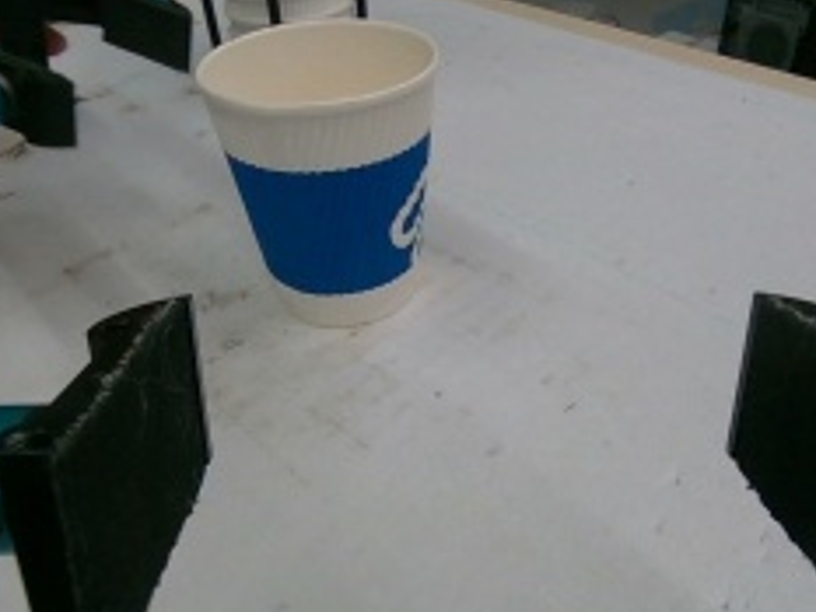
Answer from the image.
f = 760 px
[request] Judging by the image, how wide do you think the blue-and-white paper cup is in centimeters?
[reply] Roughly 6.4 cm.
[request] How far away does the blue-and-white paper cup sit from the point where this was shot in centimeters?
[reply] Roughly 22.6 cm.
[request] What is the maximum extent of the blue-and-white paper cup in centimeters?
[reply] Roughly 10.9 cm.
